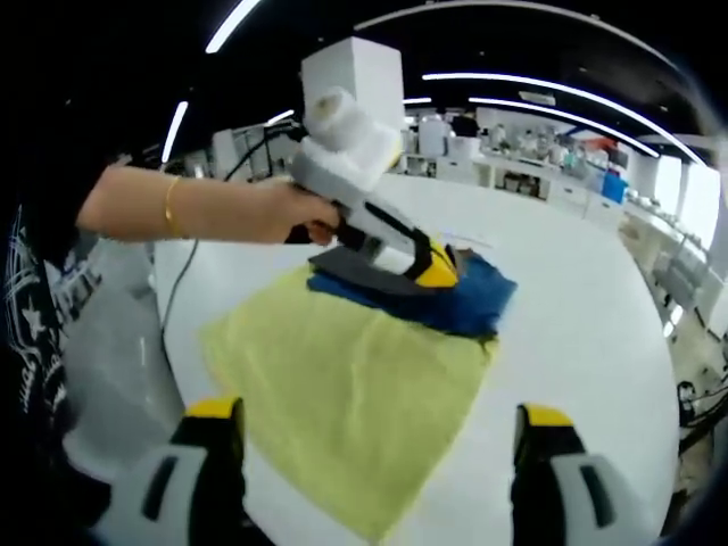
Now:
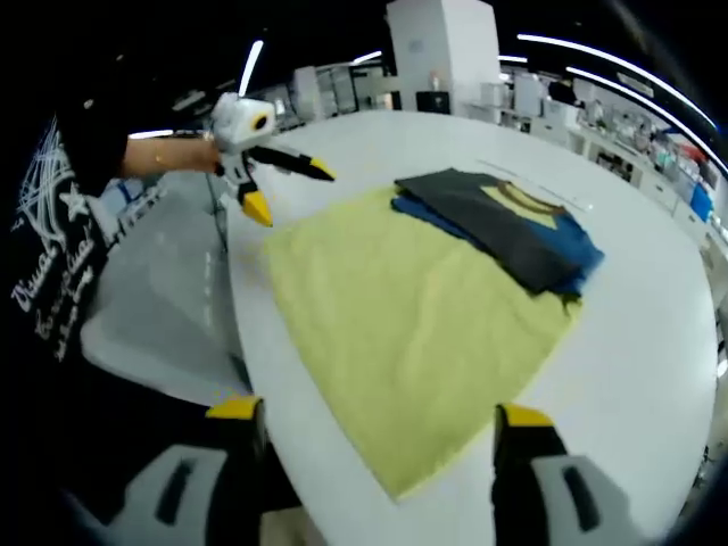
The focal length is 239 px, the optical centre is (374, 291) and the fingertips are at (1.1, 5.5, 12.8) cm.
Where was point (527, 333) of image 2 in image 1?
[452, 380]
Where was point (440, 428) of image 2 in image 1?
[393, 481]
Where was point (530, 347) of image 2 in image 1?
[457, 392]
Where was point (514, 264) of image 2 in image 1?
[429, 321]
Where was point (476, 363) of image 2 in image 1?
[409, 420]
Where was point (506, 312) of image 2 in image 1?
[429, 365]
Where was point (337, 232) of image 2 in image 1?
[263, 320]
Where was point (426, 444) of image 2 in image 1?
[386, 495]
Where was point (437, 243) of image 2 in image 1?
[355, 317]
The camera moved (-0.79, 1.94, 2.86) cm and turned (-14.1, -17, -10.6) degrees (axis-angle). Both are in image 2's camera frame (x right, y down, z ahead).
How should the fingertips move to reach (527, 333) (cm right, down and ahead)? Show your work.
Match in image 1: (452, 380)
Lens distortion: too large to triangulate
Depth by eye ~ 18.5 cm
Right of the camera ~ 14.0 cm
Down from the camera ~ 3.9 cm
From the fingertips = (right, down, depth) - fingertips = (14.0, 3.9, 18.5) - (1.1, 5.5, 12.8) = (12.9, -1.6, 5.7) cm
Is that point where the fingertips would close? no
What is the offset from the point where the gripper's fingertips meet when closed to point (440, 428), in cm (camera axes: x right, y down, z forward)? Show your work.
Match in image 1: (393, 481)
Lens distortion: too large to triangulate
Depth by eye ~ 14.9 cm
Right of the camera ~ 4.8 cm
Down from the camera ~ 9.9 cm
From the fingertips = (right, down, depth) - fingertips = (4.8, 9.9, 14.9) - (1.1, 5.5, 12.8) = (3.7, 4.4, 2.1) cm
Is that point where the fingertips would close? no
